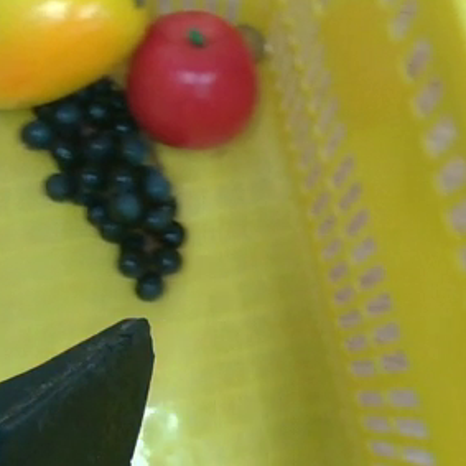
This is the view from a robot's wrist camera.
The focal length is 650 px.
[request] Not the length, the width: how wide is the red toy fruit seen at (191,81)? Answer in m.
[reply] Looks like 0.074 m.
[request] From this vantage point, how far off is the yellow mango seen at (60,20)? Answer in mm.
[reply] About 323 mm from the camera.
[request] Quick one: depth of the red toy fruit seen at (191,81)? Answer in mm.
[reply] That's 357 mm.
